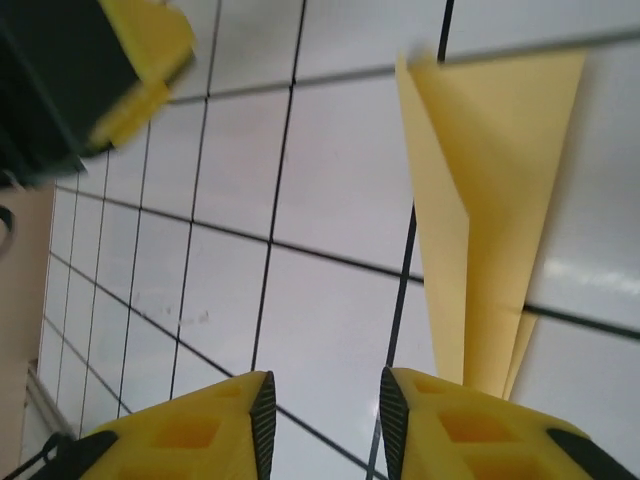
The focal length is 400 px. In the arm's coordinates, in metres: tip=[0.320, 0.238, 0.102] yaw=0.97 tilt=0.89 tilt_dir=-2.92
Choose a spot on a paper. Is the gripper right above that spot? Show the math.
Paper: at (485, 124)
Where the gripper would land: (482, 341)
Gap right in the image ~ 0.007 m
Gap up in the image ~ 0.091 m
Image right, in the arm's axes = (cos(yaw), sin(yaw)) = (cos(0.97), sin(0.97)) = (0.565, 0.825)
Image up, in the arm's axes = (-sin(yaw), cos(yaw)) = (-0.825, 0.565)
Move = gap right * image right + gap up * image up = 0.007 * (0.565, 0.825) + 0.091 * (-0.825, 0.565) = (-0.071, 0.057) m
New position = tip + move = (0.320, 0.238) + (-0.071, 0.057) = (0.249, 0.295) m
Distance to move = sqrt((-0.071)**2 + 0.057**2) = 0.091 m
Lined up (within 0.02 m)? 0.091 >= 0.02, so no
